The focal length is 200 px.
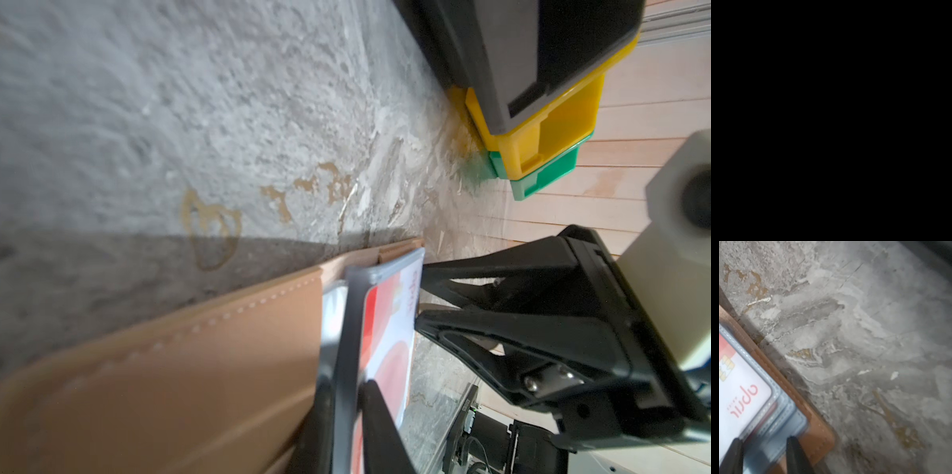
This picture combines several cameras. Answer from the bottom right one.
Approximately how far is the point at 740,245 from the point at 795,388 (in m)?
0.090

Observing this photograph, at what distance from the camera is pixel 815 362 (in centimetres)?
10.2

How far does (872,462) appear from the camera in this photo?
0.100 metres

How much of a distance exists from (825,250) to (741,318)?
5.9 cm

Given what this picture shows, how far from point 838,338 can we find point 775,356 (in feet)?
0.112

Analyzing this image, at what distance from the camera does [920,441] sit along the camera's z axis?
99 mm

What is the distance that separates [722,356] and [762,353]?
2.2 centimetres

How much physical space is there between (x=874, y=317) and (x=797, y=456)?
67mm

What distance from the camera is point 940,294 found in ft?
0.326

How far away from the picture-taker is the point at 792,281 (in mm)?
104

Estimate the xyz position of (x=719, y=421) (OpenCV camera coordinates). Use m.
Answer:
(-0.058, 0.032, 0.090)

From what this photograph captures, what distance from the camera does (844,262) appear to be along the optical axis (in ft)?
0.335

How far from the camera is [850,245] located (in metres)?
0.102

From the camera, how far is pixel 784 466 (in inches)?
3.74

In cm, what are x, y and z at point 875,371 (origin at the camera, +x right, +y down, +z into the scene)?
(1.6, 0.6, 10.0)

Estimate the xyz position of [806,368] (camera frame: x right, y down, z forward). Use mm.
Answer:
(-15, 6, 102)

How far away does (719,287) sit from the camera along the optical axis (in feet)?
0.351

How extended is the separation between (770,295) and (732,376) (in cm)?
4.8
